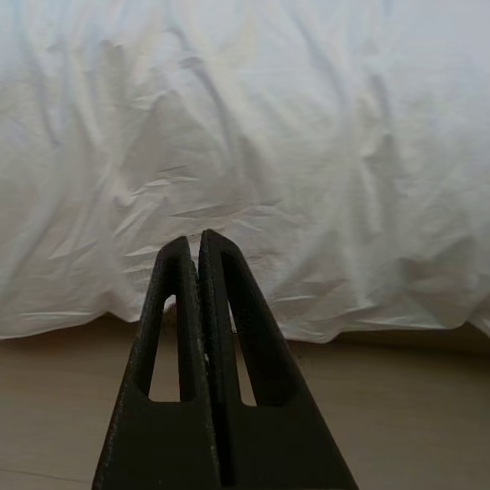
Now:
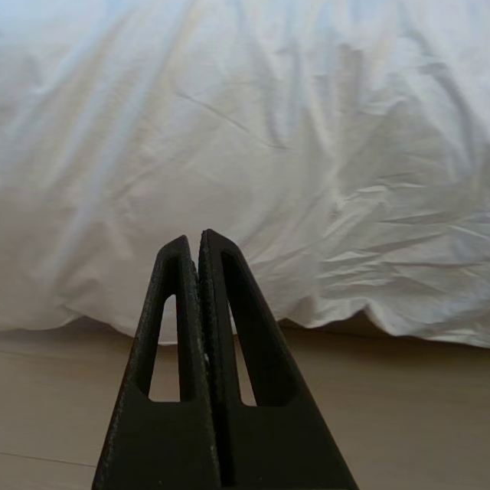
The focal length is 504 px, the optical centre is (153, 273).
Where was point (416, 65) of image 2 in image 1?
[176, 60]
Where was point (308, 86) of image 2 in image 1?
[76, 82]
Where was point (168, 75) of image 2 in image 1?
out of view
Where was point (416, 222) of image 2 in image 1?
[199, 215]
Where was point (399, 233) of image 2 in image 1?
[188, 226]
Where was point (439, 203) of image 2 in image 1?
[213, 196]
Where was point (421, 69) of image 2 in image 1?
[181, 63]
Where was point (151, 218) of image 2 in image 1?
out of view
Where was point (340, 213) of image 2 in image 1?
[129, 207]
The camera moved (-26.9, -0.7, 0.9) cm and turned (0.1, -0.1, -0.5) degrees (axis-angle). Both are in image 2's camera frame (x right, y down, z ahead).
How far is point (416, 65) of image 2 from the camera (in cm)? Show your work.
Same point in image 1: (176, 60)
Lens distortion: small
Corrected for the turn = (176, 60) rotated by (-0.1, 0.1, 0.5) degrees = (179, 61)
Disparity in x = 179 - 416 = -237 px
Pixels from centre = 179 - 153 = 26 px
Depth = (focal length × move right - pixels from centre × move ahead) / disparity = (504 × (-26.9) - 26 × 0.9) / (-237) = (-13557.6 - 23.4) / (-237) = -13581 / (-237) = 57.3 cm
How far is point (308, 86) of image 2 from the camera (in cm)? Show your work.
Same point in image 1: (76, 82)
Lens distortion: small
Corrected for the turn = (76, 82) rotated by (-0.1, 0.1, 0.5) degrees = (79, 82)
Disparity in x = 79 - 308 = -229 px
Pixels from centre = 79 - 153 = -74 px
Depth = (focal length × move right - pixels from centre × move ahead) / disparity = (504 × (-26.9) - (-74) × 0.9) / (-229) = (-13557.6 - (-66.6)) / (-229) = -13491 / (-229) = 58.9 cm
